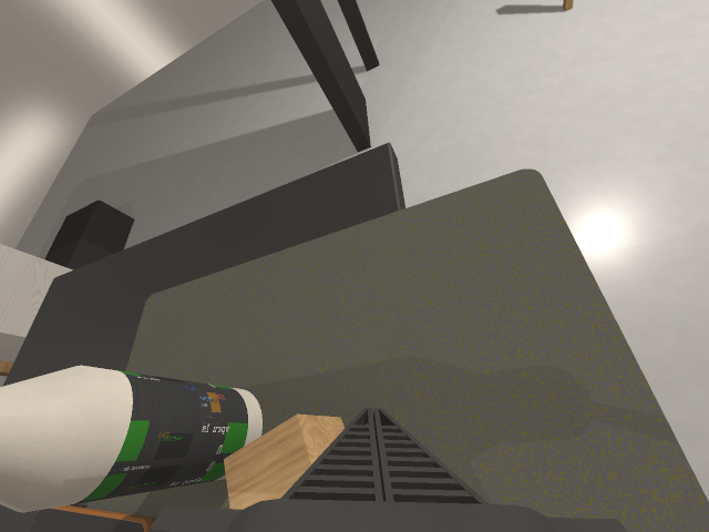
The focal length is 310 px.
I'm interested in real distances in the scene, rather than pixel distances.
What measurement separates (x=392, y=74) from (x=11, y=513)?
87.67 inches

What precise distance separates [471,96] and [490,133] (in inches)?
11.34

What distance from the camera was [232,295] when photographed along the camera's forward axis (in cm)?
29.7

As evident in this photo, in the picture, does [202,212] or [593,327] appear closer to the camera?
[593,327]

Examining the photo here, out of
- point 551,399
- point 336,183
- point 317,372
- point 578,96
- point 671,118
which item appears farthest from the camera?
point 578,96

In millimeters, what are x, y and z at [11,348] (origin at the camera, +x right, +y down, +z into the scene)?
(-1157, 279, 1045)

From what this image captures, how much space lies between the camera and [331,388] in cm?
21.4

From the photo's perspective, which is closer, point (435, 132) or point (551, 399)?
point (551, 399)

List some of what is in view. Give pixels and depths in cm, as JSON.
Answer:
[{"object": "block", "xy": [278, 459], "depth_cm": 15.6}, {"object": "bottle", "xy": [115, 436], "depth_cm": 14.1}]

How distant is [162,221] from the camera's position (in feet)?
7.745

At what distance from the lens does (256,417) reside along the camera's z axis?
0.222m

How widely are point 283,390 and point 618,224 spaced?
124.8cm

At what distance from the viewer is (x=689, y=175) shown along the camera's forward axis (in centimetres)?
100.2

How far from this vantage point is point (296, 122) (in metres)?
2.153

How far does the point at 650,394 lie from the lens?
146 millimetres

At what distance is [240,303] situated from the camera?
11.33 inches

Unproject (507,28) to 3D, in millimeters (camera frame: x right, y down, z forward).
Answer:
(822, -1272, 1658)

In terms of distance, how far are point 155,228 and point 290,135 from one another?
1259 millimetres
